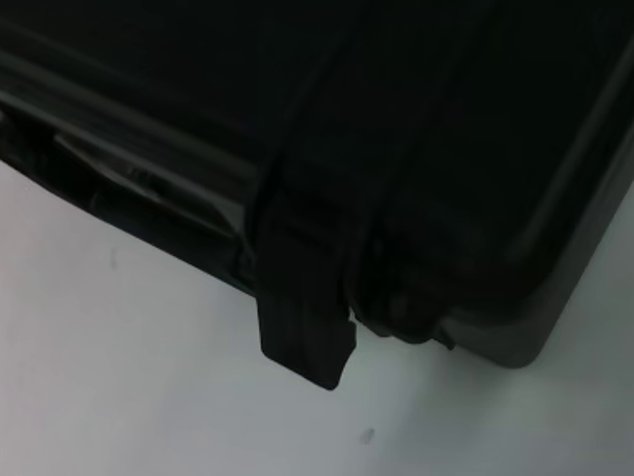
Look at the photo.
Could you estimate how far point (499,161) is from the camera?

Point (499,161) sits about 9.1 in away.

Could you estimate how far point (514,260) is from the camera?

Point (514,260) sits about 9.1 in away.

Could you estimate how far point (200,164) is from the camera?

Point (200,164) sits about 9.7 in away.

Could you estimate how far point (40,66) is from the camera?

Point (40,66) sits about 10.0 in away.

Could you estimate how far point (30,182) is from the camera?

Point (30,182) sits about 14.8 in away.

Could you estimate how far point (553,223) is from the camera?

Point (553,223) sits about 9.1 in away.

